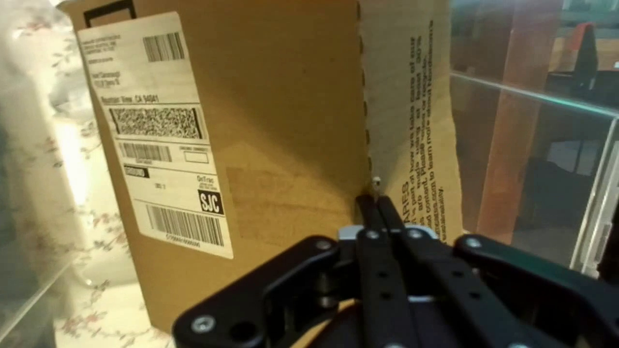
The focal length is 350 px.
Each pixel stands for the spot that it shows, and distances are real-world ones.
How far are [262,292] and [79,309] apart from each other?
468 mm

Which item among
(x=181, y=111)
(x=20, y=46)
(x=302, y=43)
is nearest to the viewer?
(x=302, y=43)

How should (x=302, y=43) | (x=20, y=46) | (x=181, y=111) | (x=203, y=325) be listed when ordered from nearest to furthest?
(x=203, y=325) < (x=302, y=43) < (x=181, y=111) < (x=20, y=46)

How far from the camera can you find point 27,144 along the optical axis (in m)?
0.377

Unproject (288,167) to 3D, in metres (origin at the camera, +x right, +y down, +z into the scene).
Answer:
(-0.011, -0.005, 0.180)

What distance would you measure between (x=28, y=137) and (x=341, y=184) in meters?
0.380

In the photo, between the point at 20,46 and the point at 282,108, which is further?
the point at 20,46

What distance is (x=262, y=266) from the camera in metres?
0.108

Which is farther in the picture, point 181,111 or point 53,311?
point 53,311

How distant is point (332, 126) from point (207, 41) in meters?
0.080

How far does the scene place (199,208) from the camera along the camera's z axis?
0.740 feet

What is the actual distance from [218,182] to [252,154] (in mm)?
35

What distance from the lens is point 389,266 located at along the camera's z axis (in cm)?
10.1

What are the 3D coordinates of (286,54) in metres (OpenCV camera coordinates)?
(-0.012, -0.055, 0.161)

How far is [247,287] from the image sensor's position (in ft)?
0.324

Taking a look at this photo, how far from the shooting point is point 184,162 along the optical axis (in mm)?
218

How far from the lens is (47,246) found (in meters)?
0.406

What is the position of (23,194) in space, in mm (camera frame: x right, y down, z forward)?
(-303, 18, 373)

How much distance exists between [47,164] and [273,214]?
0.336 meters

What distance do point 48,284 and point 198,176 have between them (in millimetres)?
321

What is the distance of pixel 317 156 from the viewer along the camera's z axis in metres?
0.169

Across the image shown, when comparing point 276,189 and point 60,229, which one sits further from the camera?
point 60,229

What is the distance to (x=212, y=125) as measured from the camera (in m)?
0.198
